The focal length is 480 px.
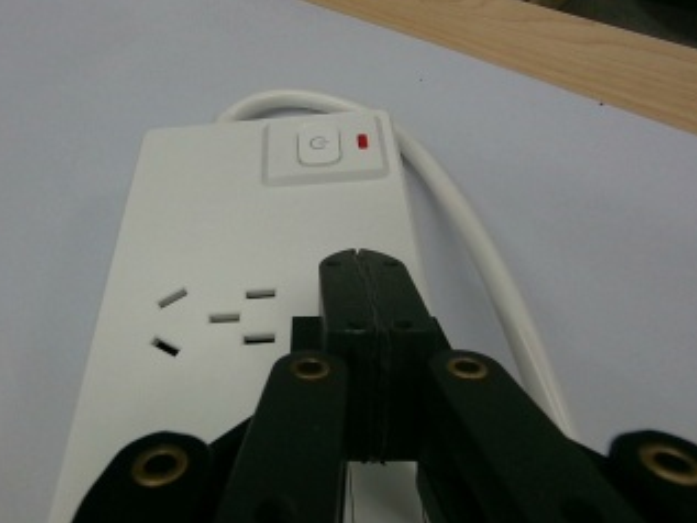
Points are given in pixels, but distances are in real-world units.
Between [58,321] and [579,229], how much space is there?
0.174m

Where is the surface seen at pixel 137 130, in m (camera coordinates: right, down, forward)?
(-0.092, -0.057, 0.201)

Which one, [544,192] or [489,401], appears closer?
[489,401]

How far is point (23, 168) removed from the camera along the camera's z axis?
189 millimetres

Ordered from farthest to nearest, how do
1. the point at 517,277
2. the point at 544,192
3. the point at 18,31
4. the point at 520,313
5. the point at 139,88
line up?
the point at 18,31 → the point at 139,88 → the point at 544,192 → the point at 517,277 → the point at 520,313

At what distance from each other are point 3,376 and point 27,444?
0.082 feet

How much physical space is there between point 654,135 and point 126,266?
0.195 metres

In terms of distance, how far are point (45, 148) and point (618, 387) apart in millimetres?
228

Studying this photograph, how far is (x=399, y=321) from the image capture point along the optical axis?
81mm

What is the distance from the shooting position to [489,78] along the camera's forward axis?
213mm

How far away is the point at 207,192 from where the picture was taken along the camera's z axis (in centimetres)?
14.3

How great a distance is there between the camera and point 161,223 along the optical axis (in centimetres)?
13.7

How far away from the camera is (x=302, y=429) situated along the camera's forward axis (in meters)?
0.060

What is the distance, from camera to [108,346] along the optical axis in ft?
0.376

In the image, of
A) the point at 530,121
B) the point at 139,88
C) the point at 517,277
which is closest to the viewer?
the point at 517,277

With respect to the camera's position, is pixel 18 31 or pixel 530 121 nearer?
pixel 530 121

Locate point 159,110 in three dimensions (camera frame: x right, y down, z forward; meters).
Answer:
(-0.085, -0.067, 0.207)

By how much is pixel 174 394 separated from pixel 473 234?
0.303 ft

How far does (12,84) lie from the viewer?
22.3 cm

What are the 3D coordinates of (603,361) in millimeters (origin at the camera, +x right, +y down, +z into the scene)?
(71, 28, 138)

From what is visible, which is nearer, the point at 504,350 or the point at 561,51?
the point at 504,350

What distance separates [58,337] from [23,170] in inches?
3.44

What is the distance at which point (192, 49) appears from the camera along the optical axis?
0.770ft
